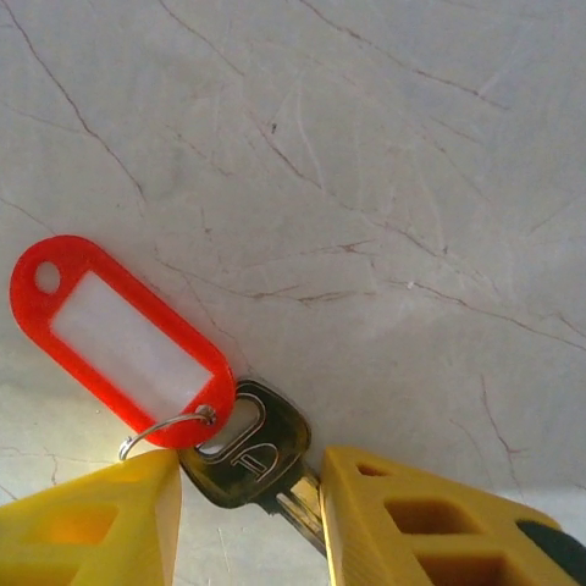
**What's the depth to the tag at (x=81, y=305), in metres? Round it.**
It's about 0.09 m away.

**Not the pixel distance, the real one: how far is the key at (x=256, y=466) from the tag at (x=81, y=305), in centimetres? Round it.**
Around 5 cm, point to point.

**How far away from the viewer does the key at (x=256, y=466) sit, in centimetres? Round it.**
Estimated at 9 cm.

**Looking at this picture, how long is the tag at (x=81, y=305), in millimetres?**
Approximately 50 mm.

